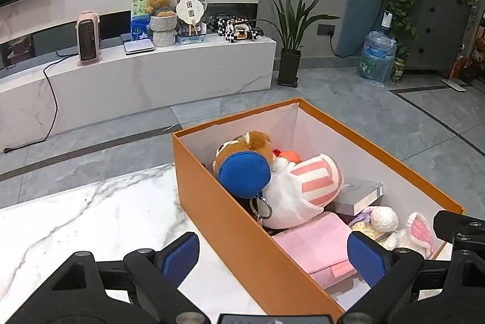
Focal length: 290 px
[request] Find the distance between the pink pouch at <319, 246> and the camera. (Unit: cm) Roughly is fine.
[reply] Close to 29 centimetres.
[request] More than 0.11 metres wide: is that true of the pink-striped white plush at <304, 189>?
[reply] no
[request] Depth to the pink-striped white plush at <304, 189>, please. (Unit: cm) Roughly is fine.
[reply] Around 30 centimetres.
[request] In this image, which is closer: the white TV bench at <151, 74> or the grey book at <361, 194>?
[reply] It's the grey book.
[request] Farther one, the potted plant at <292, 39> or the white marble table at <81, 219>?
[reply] The potted plant lies farther out.
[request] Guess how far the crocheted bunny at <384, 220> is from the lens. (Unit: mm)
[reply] Roughly 298 millimetres.
